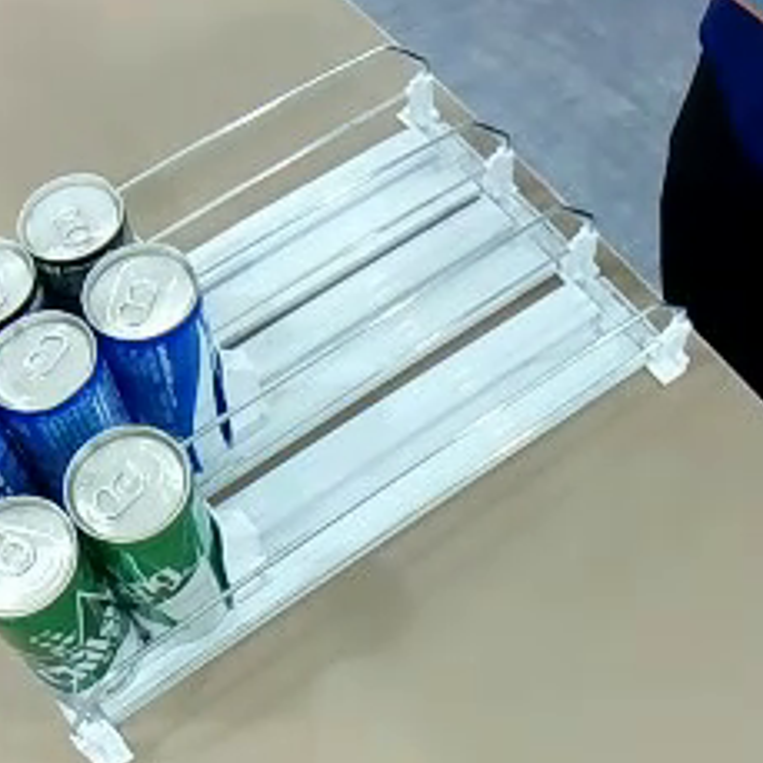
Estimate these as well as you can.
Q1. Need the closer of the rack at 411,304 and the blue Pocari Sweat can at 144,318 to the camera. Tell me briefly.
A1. The blue Pocari Sweat can is nearer.

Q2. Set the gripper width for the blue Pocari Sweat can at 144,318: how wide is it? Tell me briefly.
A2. Approximately 4.5 cm.

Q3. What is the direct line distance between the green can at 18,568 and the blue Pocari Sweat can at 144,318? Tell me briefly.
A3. The distance is about 12.2 cm.

